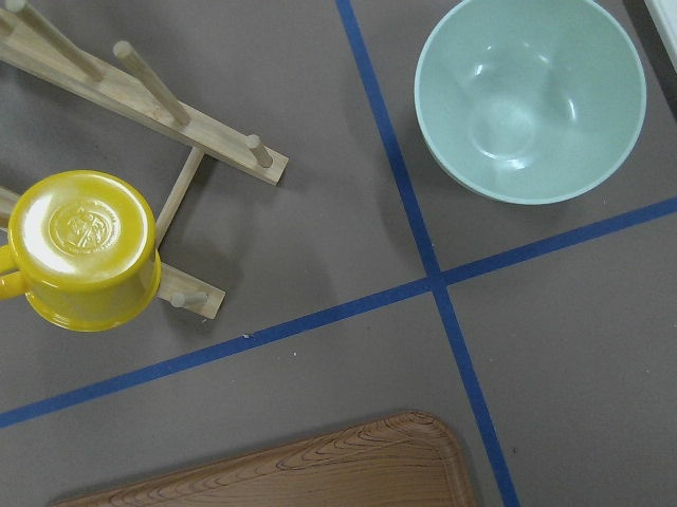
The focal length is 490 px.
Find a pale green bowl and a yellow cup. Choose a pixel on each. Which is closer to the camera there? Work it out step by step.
Pale green bowl: pixel (530, 89), depth ≈ 32.6 cm
Yellow cup: pixel (80, 256), depth ≈ 23.7 cm
Comparison: 23.7 < 32.6
Answer: yellow cup
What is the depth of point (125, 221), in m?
0.25
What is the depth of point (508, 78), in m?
0.33
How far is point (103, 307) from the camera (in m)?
0.26
